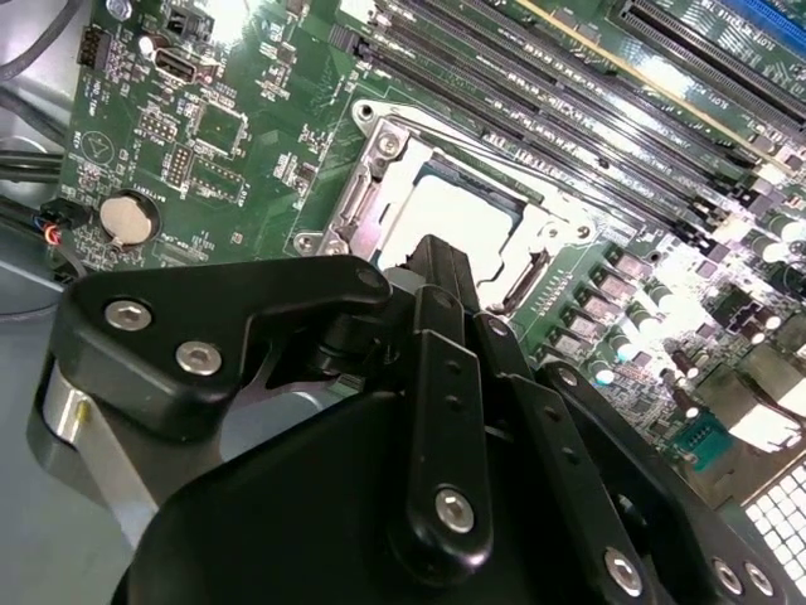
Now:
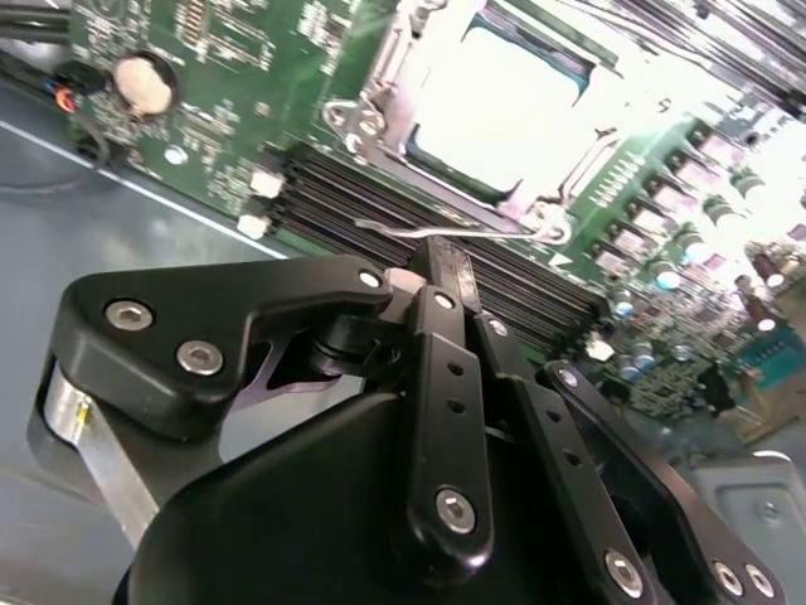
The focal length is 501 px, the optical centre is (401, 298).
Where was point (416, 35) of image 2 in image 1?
[375, 179]
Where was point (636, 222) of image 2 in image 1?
[572, 327]
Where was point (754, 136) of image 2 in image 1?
[657, 254]
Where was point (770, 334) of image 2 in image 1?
[696, 420]
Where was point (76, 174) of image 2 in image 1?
[51, 302]
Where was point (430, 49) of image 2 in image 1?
[388, 191]
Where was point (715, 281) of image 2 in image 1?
[645, 375]
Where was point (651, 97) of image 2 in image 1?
[572, 226]
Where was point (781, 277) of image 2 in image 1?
[697, 370]
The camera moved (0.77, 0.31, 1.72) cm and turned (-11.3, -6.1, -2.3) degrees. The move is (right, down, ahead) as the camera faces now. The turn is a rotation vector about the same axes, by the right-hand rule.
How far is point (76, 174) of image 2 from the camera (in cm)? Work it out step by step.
Match in image 1: (51, 302)
Lens distortion: small
Corrected for the turn = (51, 302) rotated by (11.3, 6.1, 2.3) degrees = (121, 192)
Shift in x = 121 − 76 = 45 px
Pixels from centre = 121 − 401 = -280 px
Depth = (focal length × move right − pixels from centre × move ahead) ÷ shift = (501 × 0.77 − (-280) × 1.72) ÷ 45 = (385.77 − (-481.6)) ÷ 45 = 867.37 ÷ 45 = 19.3 cm
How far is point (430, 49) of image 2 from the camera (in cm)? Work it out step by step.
Match in image 1: (388, 191)
Lens distortion: small
Corrected for the turn = (388, 191) rotated by (11.3, 6.1, 2.3) degrees = (449, 82)
Shift in y = 82 − 49 = 33 px
Pixels from centre = 82 − 298 = -216 px
Depth = (focal length × move down − pixels from centre × move ahead) ÷ shift = (501 × 0.31 − (-216) × 1.72) ÷ 33 = (155.31 − (-371.52)) ÷ 33 = 526.83 ÷ 33 = 16.0 cm
